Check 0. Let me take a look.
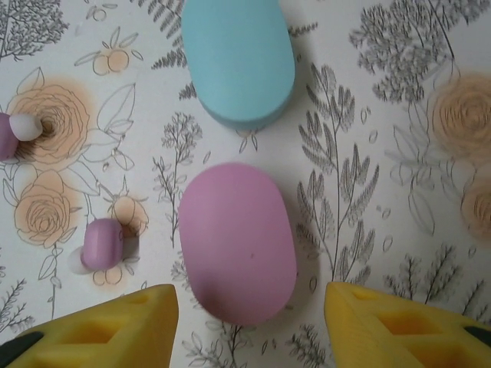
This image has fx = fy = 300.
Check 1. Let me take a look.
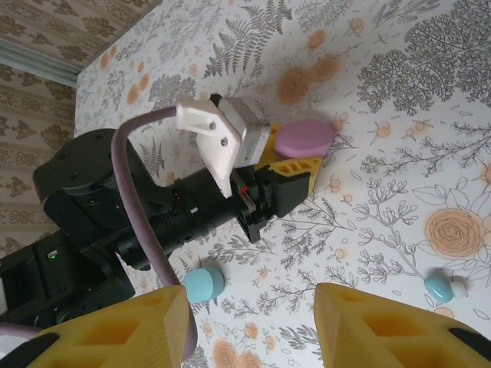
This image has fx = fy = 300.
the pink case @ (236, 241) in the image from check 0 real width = 0.041 meters
